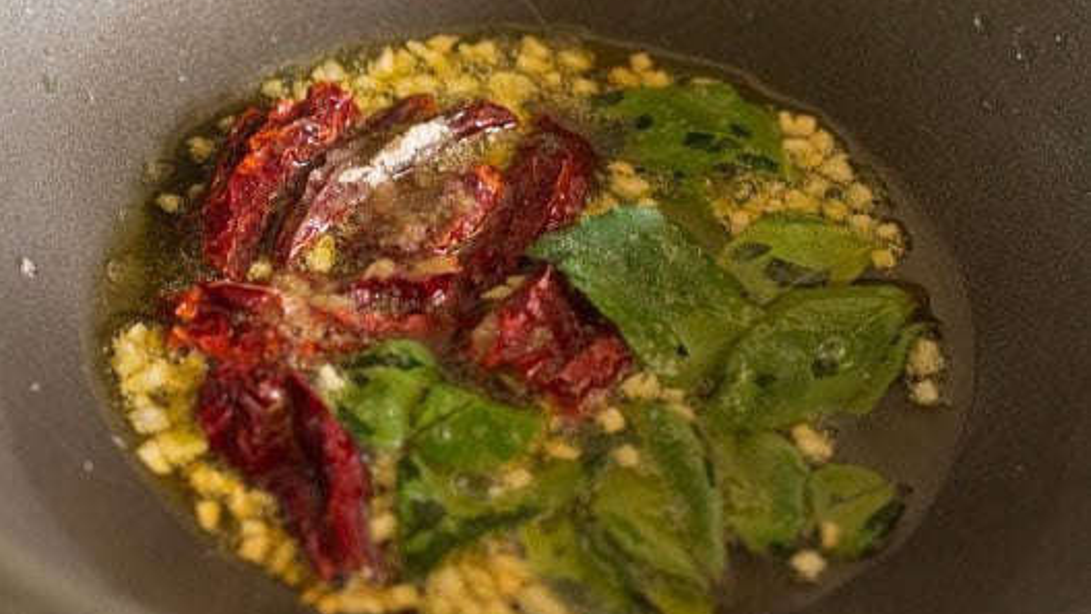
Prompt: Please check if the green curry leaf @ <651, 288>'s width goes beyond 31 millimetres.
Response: no

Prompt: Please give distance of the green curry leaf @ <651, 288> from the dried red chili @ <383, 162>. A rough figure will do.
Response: 52 millimetres

